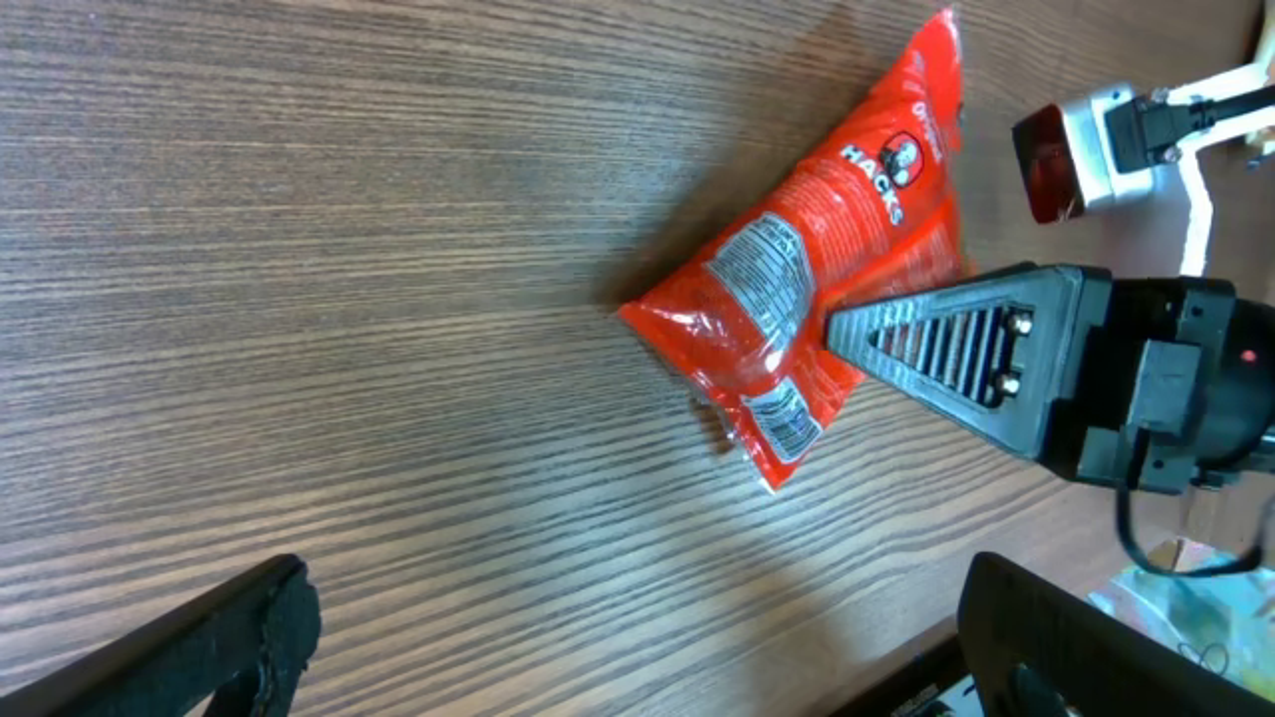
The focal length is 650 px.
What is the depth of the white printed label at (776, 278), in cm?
23.3
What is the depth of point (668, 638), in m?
0.286
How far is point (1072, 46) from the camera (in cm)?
32.8
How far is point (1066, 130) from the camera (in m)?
0.217
